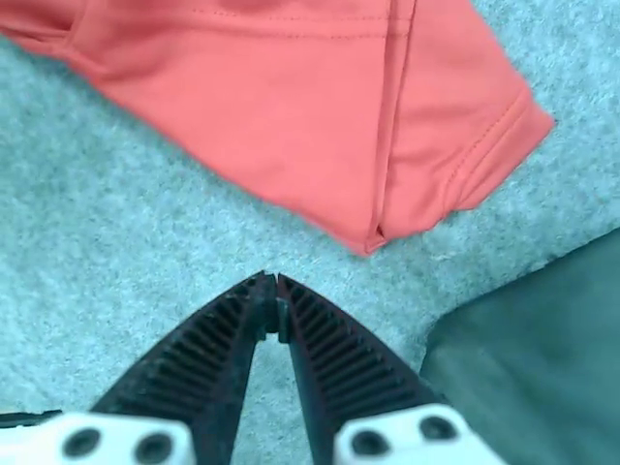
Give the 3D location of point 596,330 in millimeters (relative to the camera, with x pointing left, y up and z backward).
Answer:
(-129, -46, -195)

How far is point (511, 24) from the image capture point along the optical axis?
18.8 centimetres

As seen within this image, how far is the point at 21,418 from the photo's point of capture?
0.236m

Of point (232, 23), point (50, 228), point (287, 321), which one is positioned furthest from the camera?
point (50, 228)

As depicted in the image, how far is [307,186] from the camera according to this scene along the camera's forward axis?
7.33 inches

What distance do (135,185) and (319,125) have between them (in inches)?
3.50

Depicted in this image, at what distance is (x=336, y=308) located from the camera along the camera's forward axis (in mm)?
117

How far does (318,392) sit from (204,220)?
135mm

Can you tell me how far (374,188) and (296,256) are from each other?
0.056m

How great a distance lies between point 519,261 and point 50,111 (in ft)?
0.762

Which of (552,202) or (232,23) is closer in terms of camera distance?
(232,23)

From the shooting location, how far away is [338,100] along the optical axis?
0.180m

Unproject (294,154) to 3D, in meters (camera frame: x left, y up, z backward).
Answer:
(0.004, 0.030, -0.184)

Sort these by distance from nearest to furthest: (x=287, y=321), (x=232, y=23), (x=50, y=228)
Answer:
(x=287, y=321), (x=232, y=23), (x=50, y=228)

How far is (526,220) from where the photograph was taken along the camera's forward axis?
22.0 cm

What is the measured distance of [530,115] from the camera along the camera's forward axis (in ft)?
0.587

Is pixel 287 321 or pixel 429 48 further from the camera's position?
pixel 429 48

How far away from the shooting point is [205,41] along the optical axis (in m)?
0.175

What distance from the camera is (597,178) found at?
0.215 m

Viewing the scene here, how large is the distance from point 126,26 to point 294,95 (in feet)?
0.221

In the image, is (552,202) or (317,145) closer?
(317,145)

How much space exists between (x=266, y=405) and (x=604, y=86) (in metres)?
0.232

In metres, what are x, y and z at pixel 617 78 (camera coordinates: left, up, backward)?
(-0.142, 0.067, -0.199)
